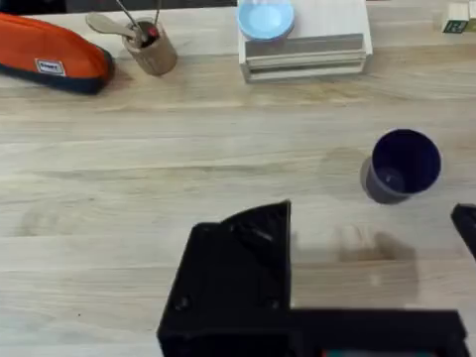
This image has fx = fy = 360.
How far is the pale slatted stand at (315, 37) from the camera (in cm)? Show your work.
Actual span: about 18.2 cm
Edges: (238, 44), (369, 33)
Span in the image = sqrt((369 - 238)^2 + (44 - 33)^2) = 131 px
Distance = focal length * actual span / span in the image = 360 * 18.2 / 131 = 50.0 cm
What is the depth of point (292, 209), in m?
0.492
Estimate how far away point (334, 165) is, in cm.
50.8
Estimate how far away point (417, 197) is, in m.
0.492
